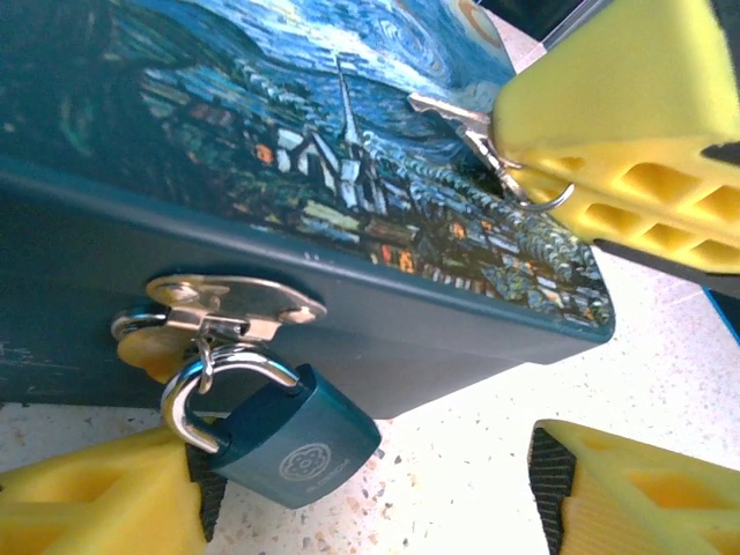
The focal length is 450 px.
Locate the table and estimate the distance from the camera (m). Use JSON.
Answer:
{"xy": [463, 468], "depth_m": 0.152}

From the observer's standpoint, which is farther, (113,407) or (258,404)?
(113,407)

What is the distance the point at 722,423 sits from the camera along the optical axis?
0.319 metres

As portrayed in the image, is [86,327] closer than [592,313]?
Yes

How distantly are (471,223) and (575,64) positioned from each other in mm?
34

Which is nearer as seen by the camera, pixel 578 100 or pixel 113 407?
pixel 578 100

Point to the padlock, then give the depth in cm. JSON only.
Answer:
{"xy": [295, 437], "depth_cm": 7.6}

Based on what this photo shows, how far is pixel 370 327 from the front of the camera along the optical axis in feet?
0.226

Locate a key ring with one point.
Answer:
(555,197)

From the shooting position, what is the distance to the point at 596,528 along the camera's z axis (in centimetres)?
6.8

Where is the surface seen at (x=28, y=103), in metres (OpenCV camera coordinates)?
(-0.030, -0.015, 0.040)

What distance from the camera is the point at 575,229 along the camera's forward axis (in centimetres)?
10.4

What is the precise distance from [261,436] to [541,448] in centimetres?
5.5

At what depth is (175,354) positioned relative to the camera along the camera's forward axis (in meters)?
0.069

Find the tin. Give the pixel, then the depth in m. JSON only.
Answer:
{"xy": [382, 335], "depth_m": 0.072}

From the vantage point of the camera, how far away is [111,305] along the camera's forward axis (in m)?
0.060

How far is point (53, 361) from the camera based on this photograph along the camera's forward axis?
7.3 centimetres

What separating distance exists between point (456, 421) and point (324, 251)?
0.411 feet

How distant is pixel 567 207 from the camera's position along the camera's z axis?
9.6cm

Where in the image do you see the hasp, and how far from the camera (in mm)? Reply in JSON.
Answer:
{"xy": [237, 301], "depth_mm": 55}

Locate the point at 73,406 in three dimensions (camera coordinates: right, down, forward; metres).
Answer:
(-0.063, 0.027, 0.094)
